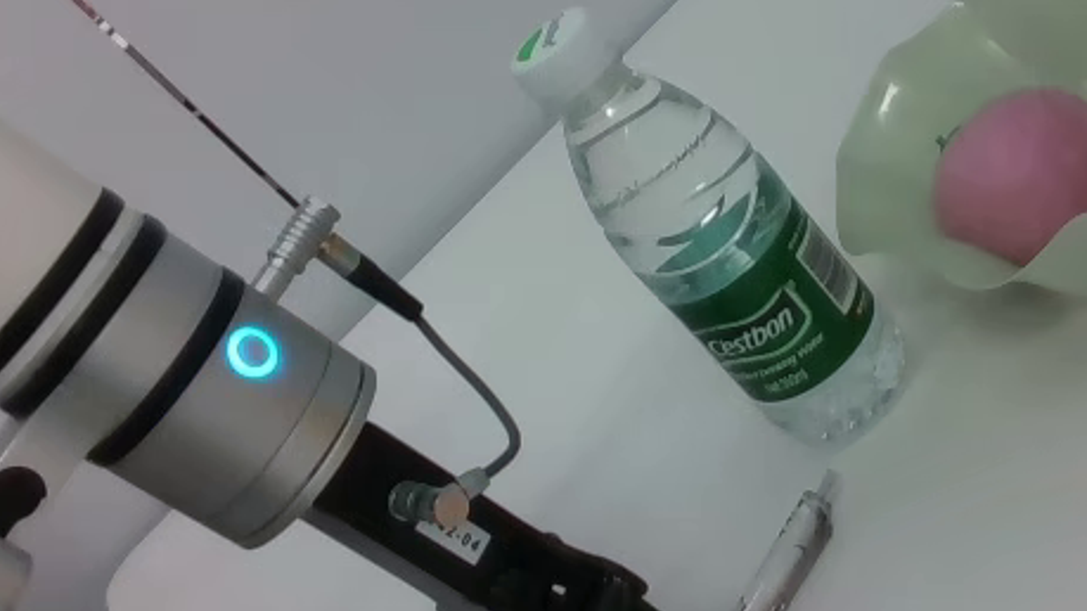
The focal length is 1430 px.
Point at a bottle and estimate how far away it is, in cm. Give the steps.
Position in the image: (695, 209)
Edge pixels: (537, 34), (877, 416)
Size in pixels = √((877 − 537)² + (416 − 34)²) = 511 px
True size ≈ 17.9 cm
Depth = focal length × true size / size in pixels = 1430 × 17.9 / 511 = 50.1 cm
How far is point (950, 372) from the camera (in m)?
0.505
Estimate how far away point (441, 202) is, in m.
0.954
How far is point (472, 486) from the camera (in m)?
0.398
